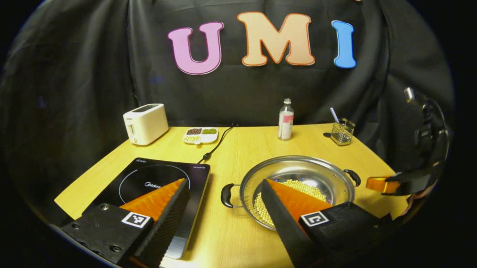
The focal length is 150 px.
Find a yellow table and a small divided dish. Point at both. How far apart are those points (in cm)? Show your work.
Yellow table: at (249, 143), depth: about 63.0 cm
Small divided dish: at (201, 134), depth: about 70.5 cm
Difference across the image: about 21.3 cm
Depth difference = 70.5 - 63.0 = 7.5 cm
Distance = sqrt(difference across the image^2 + depth difference^2) = sqrt(21.3^2 + 7.5^2) = 22.6 cm
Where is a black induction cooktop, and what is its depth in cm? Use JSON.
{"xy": [142, 180], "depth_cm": 32.7}
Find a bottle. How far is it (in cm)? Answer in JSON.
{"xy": [286, 119], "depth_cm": 59.0}
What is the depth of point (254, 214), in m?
0.23
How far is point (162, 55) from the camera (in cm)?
73.5
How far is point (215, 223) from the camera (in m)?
0.26
